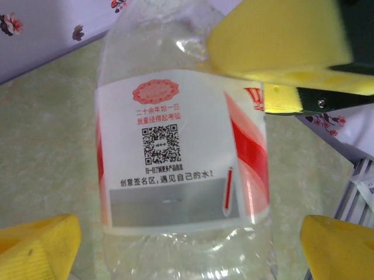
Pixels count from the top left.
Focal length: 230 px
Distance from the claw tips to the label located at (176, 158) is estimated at 0.033 metres.
